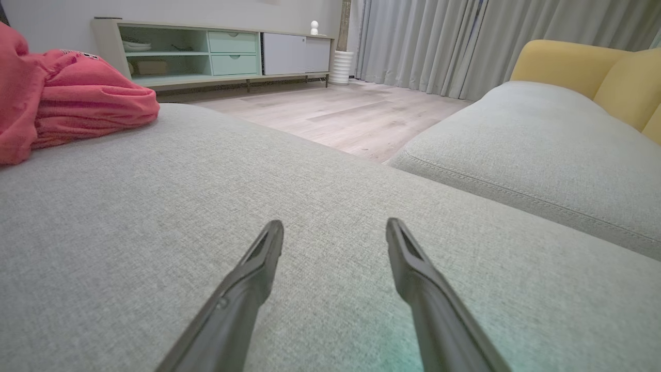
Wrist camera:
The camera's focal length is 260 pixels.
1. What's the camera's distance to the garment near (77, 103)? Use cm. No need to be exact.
24cm.
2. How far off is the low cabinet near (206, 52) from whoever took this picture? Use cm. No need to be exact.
About 178cm from the camera.
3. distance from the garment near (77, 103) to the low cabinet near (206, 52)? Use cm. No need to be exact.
It comes to 194cm.
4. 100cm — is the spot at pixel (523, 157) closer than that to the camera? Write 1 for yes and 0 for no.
1
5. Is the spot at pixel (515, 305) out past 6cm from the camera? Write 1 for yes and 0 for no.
1
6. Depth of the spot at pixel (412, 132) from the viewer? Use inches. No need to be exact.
That's 68in.
